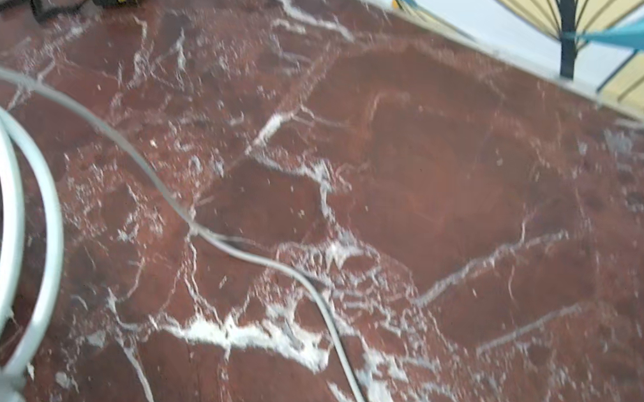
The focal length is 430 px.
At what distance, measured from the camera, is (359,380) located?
0.258m

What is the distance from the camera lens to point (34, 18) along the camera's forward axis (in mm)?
465

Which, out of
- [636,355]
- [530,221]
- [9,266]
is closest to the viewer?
[9,266]

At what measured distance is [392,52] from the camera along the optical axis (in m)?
0.395

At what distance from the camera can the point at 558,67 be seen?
0.390 meters

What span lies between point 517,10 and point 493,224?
18.0 cm

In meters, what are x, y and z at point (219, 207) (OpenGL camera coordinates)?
(-0.081, -0.005, -0.325)

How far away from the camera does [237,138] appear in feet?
1.174

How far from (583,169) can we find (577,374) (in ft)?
0.435

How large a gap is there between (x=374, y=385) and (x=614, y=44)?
291 mm

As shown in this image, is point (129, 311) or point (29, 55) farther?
point (29, 55)

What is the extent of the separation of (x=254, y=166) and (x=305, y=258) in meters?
0.086

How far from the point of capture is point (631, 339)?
10.47 inches

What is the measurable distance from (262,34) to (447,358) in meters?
0.314

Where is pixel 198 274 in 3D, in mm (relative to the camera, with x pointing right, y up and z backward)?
(-90, -49, -298)

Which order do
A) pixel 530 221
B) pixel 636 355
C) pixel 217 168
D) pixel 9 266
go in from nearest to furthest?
pixel 9 266 → pixel 636 355 → pixel 530 221 → pixel 217 168

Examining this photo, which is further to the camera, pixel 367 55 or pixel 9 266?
pixel 367 55

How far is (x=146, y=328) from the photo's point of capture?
279 mm

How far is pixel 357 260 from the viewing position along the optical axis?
0.976ft

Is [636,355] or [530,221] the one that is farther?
[530,221]

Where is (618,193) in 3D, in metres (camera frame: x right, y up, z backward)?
(0.189, 0.004, -0.313)

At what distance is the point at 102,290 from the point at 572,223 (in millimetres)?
323

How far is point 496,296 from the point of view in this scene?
0.281m
